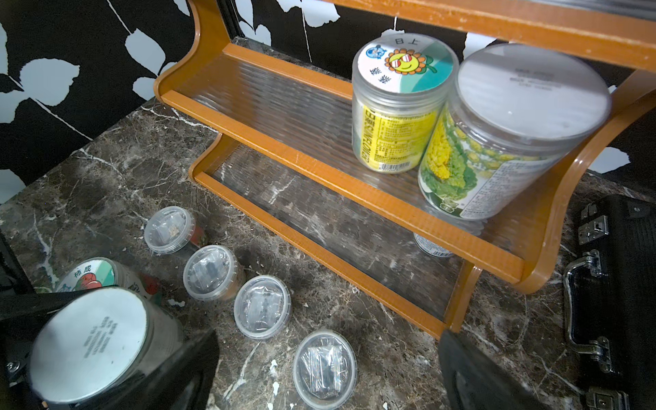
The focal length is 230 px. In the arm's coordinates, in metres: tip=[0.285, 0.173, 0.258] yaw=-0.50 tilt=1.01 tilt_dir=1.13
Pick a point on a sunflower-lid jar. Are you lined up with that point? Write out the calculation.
Sunflower-lid jar: at (400, 106)
Spot straight below the gripper: (341, 353)
Gap right in the picture ≈ 0.055 m
Gap up in the picture ≈ 0.146 m
Picture right, in the arm's axes = (cos(yaw), sin(yaw)) = (cos(-0.50), sin(-0.50)) = (0.878, -0.479)
Picture up, in the arm's axes = (-sin(yaw), cos(yaw)) = (0.479, 0.878)
Move = gap right * picture right + gap up * picture up = 0.055 * (0.878, -0.479) + 0.146 * (0.479, 0.878) = (0.118, 0.102) m
Goal = tip + move = (0.285, 0.173) + (0.118, 0.102) = (0.403, 0.275) m
Length of the move = sqrt(0.118^2 + 0.102^2) = 0.156 m
Lined up (within 0.02 m)? 0.156 >= 0.02, so no
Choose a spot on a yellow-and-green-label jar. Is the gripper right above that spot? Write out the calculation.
Yellow-and-green-label jar: at (497, 149)
Spot straight below the gripper: (341, 353)
Gap right in the picture ≈ 0.105 m
Gap up in the picture ≈ 0.098 m
Picture right, in the arm's axes = (cos(yaw), sin(yaw)) = (cos(-0.50), sin(-0.50)) = (0.878, -0.479)
Picture up, in the arm's axes = (-sin(yaw), cos(yaw)) = (0.479, 0.878)
Move = gap right * picture right + gap up * picture up = 0.105 * (0.878, -0.479) + 0.098 * (0.479, 0.878) = (0.139, 0.036) m
Goal = tip + move = (0.285, 0.173) + (0.139, 0.036) = (0.424, 0.209) m
Length of the move = sqrt(0.139^2 + 0.036^2) = 0.144 m
Lined up (within 0.02 m)? 0.144 >= 0.02, so no
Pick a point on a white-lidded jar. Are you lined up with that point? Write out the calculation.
White-lidded jar: at (89, 340)
Spot straight below the gripper: (341, 353)
Gap right in the picture ≈ -0.215 m
Gap up in the picture ≈ 0.004 m
Picture right, in the arm's axes = (cos(yaw), sin(yaw)) = (cos(-0.50), sin(-0.50)) = (0.878, -0.479)
Picture up, in the arm's axes = (-sin(yaw), cos(yaw)) = (0.479, 0.878)
Move = gap right * picture right + gap up * picture up = -0.215 * (0.878, -0.479) + 0.004 * (0.479, 0.878) = (-0.187, 0.106) m
Goal = tip + move = (0.285, 0.173) + (-0.187, 0.106) = (0.098, 0.279) m
Length of the move = sqrt((-0.187)^2 + 0.106^2) = 0.215 m
Lined up (within 0.02 m)? 0.215 >= 0.02, so no
